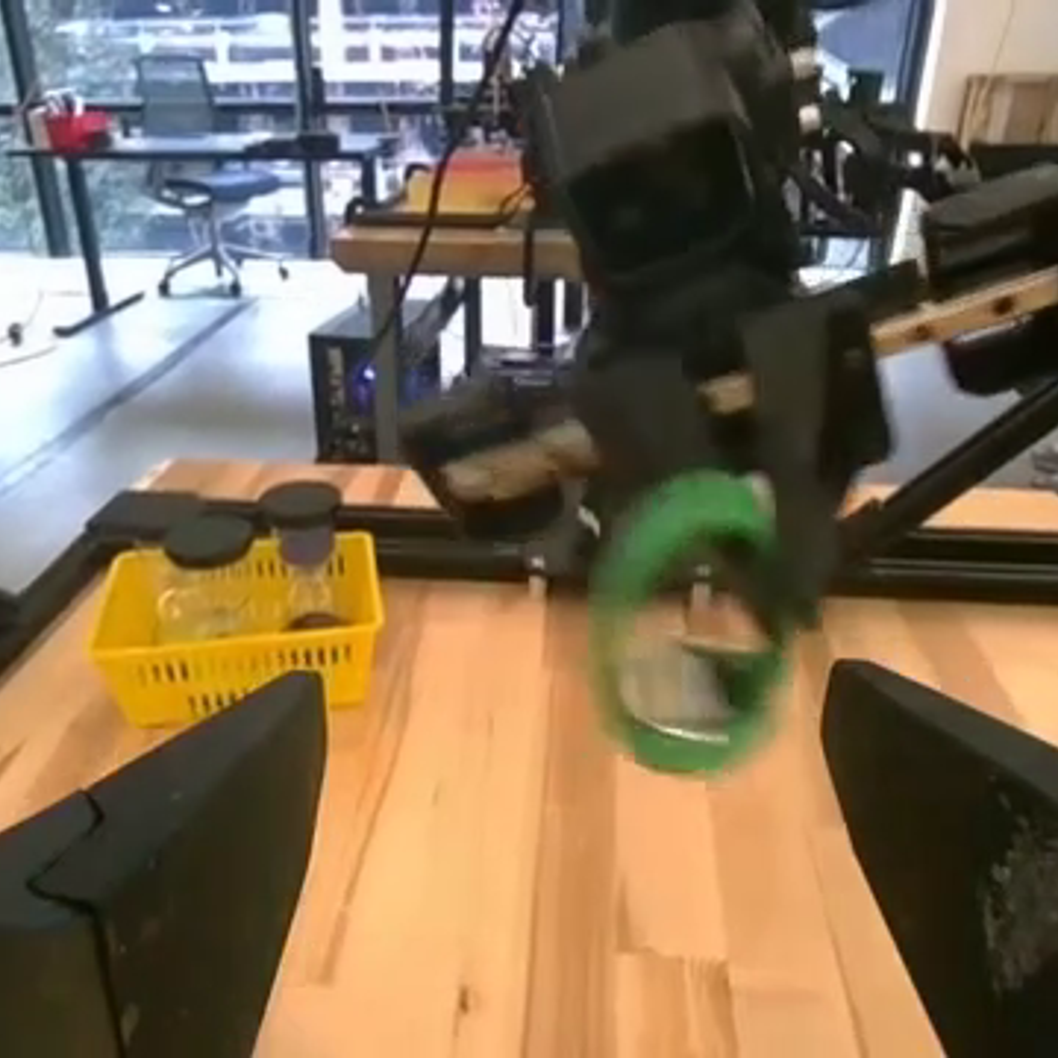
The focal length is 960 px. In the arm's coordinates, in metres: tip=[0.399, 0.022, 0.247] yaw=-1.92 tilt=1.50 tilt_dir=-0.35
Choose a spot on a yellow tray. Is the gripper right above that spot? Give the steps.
Yellow tray: at (177, 680)
Where the gripper would land: below the picture
Offset right in the picture ≈ -0.184 m
Offset up in the picture ≈ 0.336 m
Picture right, in the arm's axes = (cos(yaw), sin(yaw)) = (cos(-1.92), sin(-1.92)) = (-0.342, -0.940)
Picture up, in the arm's axes = (-sin(yaw), cos(yaw)) = (0.940, -0.342)
Move = offset right × picture right + offset up × picture up = -0.184 × (-0.342, -0.940) + 0.336 × (0.940, -0.342) = (0.379, 0.058) m
Target = tip + move = (0.399, 0.022) + (0.379, 0.058) = (0.778, 0.080) m
Length of the move = √(0.379² + 0.058²) = 0.383 m
Lined up (within 0.02 m)? 0.383 ≥ 0.02, so no
